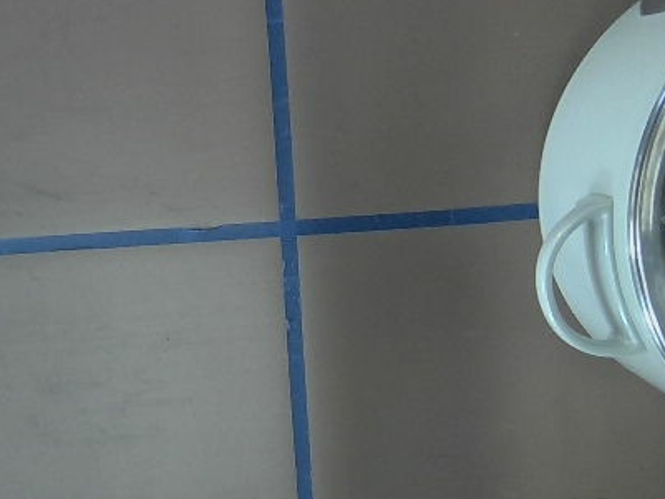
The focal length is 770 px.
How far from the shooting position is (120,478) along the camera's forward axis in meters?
0.487

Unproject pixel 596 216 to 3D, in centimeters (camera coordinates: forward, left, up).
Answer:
(34.8, -11.5, 1.5)

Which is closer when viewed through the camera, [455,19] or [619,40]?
[619,40]

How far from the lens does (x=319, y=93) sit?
452 millimetres

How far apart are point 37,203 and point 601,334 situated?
325 mm

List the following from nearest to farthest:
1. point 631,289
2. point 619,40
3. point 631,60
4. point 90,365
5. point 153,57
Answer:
point 631,289 < point 631,60 < point 619,40 < point 153,57 < point 90,365

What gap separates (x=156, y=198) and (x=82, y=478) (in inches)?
7.47

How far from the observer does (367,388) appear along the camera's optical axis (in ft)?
1.590

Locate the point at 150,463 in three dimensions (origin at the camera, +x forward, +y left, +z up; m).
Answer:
(0.486, 0.117, -0.138)

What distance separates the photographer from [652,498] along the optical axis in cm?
50.7

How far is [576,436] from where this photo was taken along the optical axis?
497mm

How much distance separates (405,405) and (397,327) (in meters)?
0.051

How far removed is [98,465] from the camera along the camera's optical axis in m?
0.484

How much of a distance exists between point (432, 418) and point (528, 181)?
158mm

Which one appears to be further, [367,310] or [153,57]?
[367,310]

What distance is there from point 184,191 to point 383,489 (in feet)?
0.749

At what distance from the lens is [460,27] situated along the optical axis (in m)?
0.450

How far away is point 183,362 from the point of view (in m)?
0.475

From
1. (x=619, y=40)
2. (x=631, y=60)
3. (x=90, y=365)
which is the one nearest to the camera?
(x=631, y=60)

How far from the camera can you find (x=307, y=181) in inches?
18.13

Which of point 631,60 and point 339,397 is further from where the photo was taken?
point 339,397

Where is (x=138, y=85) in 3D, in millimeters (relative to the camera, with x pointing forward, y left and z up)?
(445, 115, 97)

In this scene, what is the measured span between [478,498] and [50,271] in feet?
1.005
